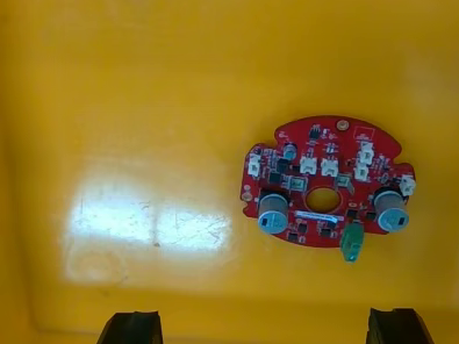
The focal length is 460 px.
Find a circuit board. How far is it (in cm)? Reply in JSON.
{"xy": [357, 163], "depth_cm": 23.6}
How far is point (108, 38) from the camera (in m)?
0.23
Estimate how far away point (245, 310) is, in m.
0.29
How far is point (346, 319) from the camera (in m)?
0.29
